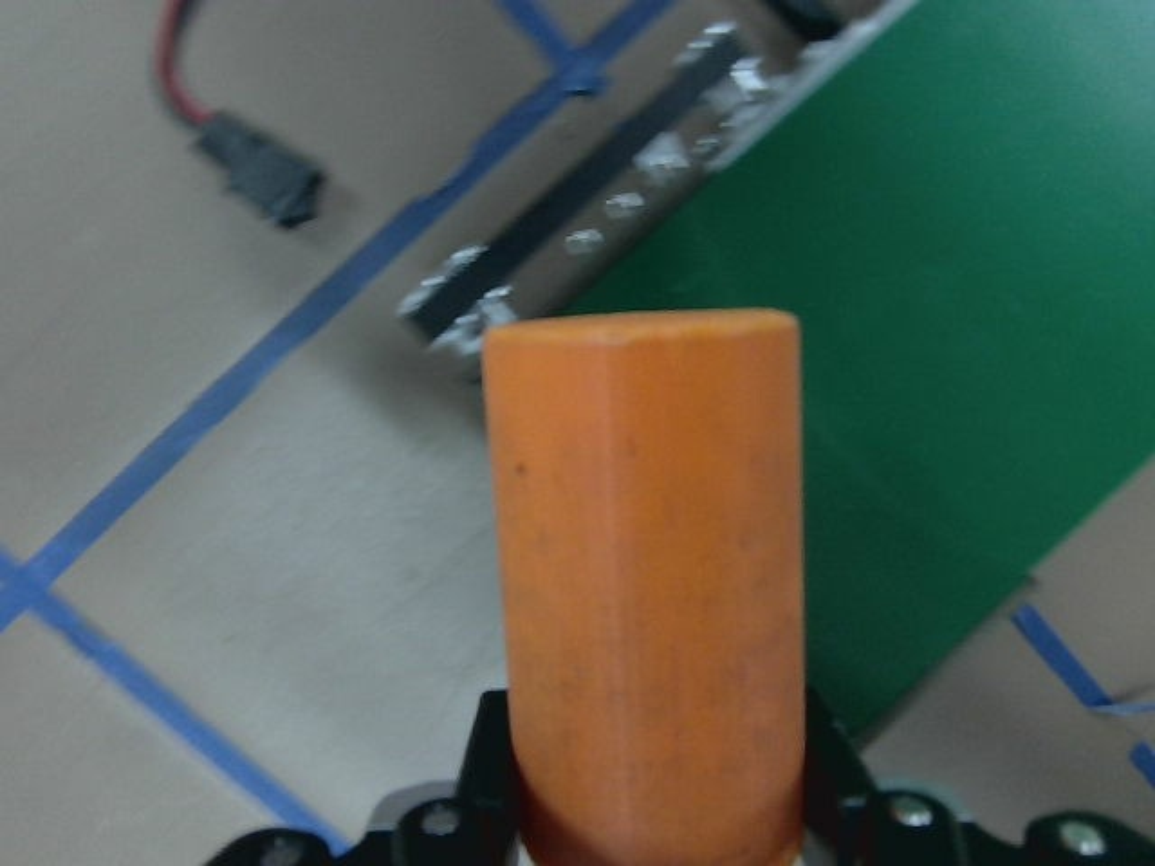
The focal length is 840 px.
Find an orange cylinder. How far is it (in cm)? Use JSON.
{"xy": [646, 441], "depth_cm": 10.7}
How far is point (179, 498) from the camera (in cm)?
27.4
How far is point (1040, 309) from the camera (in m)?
0.229
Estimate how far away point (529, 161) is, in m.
0.275
